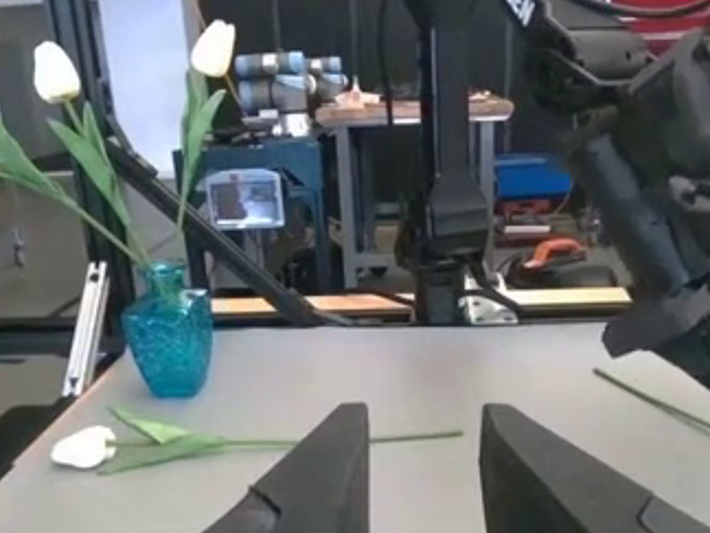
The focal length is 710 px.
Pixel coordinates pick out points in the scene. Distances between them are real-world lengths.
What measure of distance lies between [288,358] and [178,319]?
14.0 cm

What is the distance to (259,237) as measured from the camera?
2.943m

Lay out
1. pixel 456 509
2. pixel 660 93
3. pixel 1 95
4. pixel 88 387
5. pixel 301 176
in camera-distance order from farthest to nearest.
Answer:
pixel 1 95, pixel 301 176, pixel 88 387, pixel 456 509, pixel 660 93

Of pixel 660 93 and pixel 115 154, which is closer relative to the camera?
pixel 660 93

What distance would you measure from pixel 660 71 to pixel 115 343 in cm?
60.8

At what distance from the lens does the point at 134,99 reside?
4.480m

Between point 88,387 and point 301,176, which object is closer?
point 88,387

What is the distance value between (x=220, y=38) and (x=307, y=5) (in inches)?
126.05

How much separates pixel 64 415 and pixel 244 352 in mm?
198

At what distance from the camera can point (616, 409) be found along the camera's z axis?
59.0 cm

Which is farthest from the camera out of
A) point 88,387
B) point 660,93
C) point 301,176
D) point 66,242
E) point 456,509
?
point 66,242

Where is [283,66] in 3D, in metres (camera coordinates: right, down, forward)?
(-0.273, -0.763, 2.758)

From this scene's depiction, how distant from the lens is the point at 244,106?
2.819 m

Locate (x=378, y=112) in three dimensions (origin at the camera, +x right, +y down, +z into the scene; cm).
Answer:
(8.9, -58.3, 273.1)

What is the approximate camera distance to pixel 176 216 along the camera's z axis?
754 mm

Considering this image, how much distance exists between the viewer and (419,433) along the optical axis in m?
0.573

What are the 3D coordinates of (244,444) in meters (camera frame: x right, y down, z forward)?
(-0.091, 0.146, 0.571)

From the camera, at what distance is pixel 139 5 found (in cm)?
440.8

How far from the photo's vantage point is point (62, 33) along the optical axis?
2.351 ft

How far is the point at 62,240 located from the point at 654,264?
12.267 ft

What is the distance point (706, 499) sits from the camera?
46.1 cm

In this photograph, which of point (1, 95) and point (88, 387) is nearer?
point (88, 387)

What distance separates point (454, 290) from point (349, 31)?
308.6 centimetres
